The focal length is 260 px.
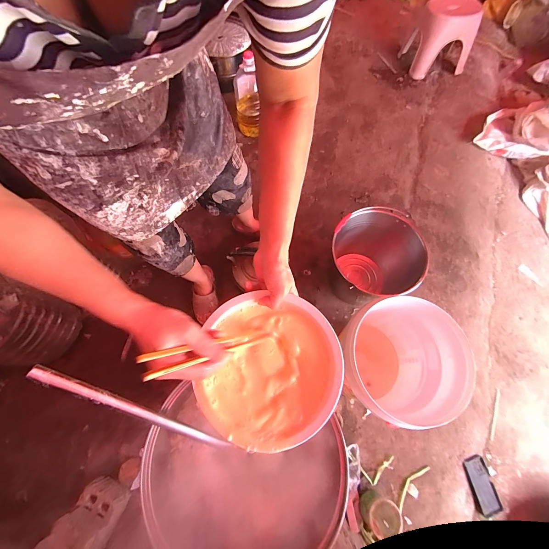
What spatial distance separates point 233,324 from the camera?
40.4 centimetres

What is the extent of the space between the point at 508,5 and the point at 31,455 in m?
3.48

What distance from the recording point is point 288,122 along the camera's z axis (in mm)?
343

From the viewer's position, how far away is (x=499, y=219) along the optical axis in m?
1.28

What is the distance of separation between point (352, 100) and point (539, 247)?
1.22 meters

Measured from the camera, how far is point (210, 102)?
0.53m

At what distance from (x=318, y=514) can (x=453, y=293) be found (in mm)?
1012

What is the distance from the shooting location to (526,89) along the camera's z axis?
159.2 cm

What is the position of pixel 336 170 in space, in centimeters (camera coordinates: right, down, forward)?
(31.4, -52.7, 132.6)

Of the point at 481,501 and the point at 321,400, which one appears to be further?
the point at 481,501

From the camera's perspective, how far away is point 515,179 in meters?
1.36

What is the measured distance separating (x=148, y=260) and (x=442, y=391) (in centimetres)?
86.0

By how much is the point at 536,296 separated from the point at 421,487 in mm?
928

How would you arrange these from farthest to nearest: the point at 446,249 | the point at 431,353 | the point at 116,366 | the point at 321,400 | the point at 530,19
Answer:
the point at 530,19 → the point at 446,249 → the point at 116,366 → the point at 431,353 → the point at 321,400

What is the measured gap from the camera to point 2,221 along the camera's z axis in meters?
0.27

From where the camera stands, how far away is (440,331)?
27.66 inches

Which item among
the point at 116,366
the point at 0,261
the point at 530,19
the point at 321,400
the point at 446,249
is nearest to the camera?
the point at 0,261

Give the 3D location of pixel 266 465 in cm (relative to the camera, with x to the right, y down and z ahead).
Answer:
(-1.4, 32.1, 43.8)

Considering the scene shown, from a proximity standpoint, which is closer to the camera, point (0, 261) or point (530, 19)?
point (0, 261)

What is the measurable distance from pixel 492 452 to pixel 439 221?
0.92 m

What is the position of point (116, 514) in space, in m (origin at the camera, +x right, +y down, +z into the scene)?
(-0.452, 0.686, 0.745)

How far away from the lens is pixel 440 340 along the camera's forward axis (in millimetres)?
711

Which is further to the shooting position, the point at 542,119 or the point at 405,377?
the point at 542,119
